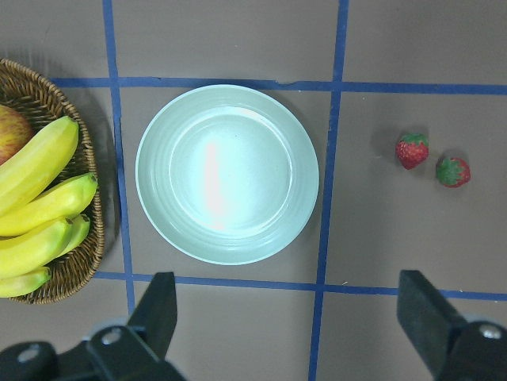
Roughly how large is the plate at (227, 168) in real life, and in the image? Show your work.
Actual span ~ 19.5 cm
Edge pixels: (135, 175), (318, 175)
Span in pixels = 318 - 135 = 183 px
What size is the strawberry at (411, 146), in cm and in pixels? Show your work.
Actual span ~ 3.2 cm
Edge pixels: (404, 135), (421, 162)
Span in pixels = sqrt((421 - 404)**2 + (162 - 135)**2) = 32 px
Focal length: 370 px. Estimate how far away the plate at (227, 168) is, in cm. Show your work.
Depth = focal length * actual span / span in pixels = 370 * 19.5 / 183 = 39.4 cm
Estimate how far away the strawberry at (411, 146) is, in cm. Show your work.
Depth = focal length * actual span / span in pixels = 370 * 3.2 / 32 = 37.0 cm
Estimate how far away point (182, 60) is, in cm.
39.0
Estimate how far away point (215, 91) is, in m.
0.38
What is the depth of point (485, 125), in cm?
38.7
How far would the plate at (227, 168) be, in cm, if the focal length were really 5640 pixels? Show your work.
Depth = focal length * actual span / span in pixels = 5640 * 19.5 / 183 = 601.0 cm
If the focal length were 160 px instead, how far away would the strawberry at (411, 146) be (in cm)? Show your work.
Depth = focal length * actual span / span in pixels = 160 * 3.2 / 32 = 16.0 cm
